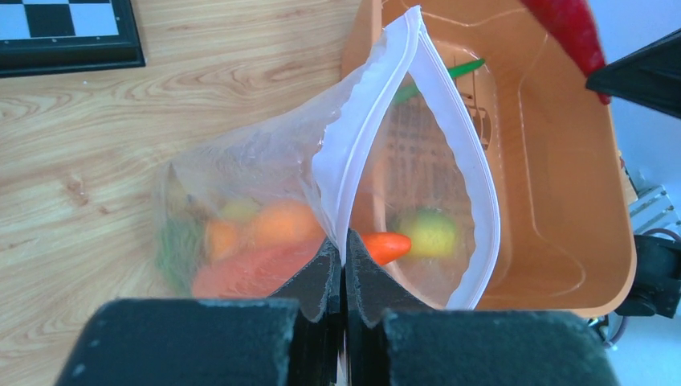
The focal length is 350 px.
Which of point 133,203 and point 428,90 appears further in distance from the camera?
point 133,203

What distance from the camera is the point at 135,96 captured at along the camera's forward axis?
14.74 inches

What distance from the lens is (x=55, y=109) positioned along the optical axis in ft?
1.14

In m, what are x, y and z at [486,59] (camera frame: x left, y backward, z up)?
(-0.207, -0.511, 0.203)

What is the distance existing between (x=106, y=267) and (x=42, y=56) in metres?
0.21

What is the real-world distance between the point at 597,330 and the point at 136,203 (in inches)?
25.19

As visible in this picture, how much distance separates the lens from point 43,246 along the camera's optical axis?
0.32 metres

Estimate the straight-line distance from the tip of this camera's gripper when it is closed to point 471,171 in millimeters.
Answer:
72

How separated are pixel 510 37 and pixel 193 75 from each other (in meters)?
0.41

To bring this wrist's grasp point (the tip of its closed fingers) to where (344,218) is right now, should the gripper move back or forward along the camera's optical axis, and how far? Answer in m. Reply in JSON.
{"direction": "back", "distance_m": 0.032}

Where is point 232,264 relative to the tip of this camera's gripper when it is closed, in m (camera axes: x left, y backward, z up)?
(0.113, -0.197, -0.050)

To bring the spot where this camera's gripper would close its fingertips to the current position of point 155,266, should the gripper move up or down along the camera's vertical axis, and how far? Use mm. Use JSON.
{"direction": "down", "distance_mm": 53}

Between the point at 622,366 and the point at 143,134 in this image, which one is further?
the point at 622,366

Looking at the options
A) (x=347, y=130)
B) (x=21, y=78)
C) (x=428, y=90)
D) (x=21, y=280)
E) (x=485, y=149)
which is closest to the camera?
(x=347, y=130)

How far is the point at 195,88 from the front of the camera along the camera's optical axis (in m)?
0.40

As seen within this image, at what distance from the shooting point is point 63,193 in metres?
0.33

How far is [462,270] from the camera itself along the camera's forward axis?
0.18 meters

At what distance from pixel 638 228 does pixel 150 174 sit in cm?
75.7

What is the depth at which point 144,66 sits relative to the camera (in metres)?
0.38

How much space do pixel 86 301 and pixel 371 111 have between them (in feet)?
1.15

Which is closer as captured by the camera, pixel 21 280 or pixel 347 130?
pixel 347 130

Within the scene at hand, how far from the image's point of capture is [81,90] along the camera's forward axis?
0.36 metres

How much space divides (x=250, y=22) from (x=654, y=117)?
2.297ft

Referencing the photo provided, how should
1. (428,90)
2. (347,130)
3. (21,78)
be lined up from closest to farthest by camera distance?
1. (347,130)
2. (428,90)
3. (21,78)

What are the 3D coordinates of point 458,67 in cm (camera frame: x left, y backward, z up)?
(-16.0, -49.7, 18.5)

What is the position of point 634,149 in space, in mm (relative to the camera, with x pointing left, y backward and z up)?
(-549, -656, 90)

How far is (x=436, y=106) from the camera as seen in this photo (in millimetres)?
157
